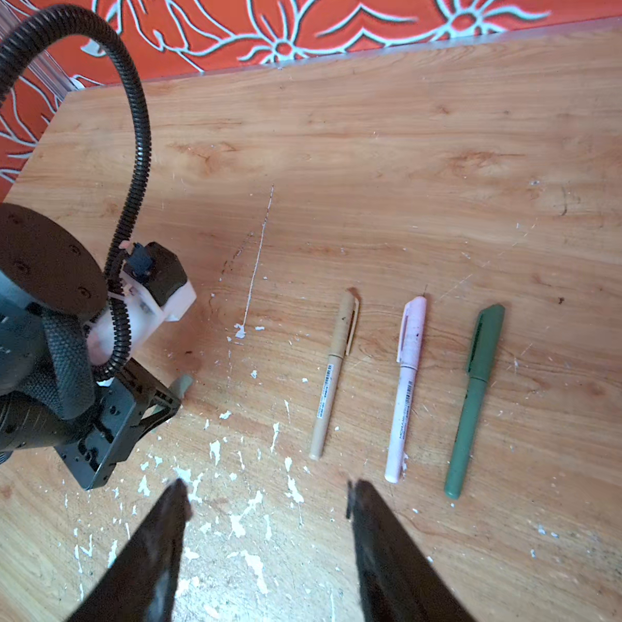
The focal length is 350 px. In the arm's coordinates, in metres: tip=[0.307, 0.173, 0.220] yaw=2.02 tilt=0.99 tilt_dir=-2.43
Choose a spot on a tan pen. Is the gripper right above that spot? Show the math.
Tan pen: at (331, 376)
Going straight down, the gripper lands at: (365, 491)
Error right in the image ≈ -0.017 m
Error up in the image ≈ 0.082 m
Image right, in the arm's axes = (cos(yaw), sin(yaw)) = (cos(2.02), sin(2.02)) = (-0.434, 0.901)
Image up, in the arm's axes = (-sin(yaw), cos(yaw)) = (-0.901, -0.434)
Move = error right · image right + error up · image up = -0.017 · (-0.434, 0.901) + 0.082 · (-0.901, -0.434) = (-0.067, -0.051) m
Target = tip + move = (0.307, 0.173) + (-0.067, -0.051) = (0.240, 0.122) m
Length of the move = √((-0.067)² + (-0.051)²) = 0.084 m
Lined up (within 0.02 m)? 0.084 ≥ 0.02, so no
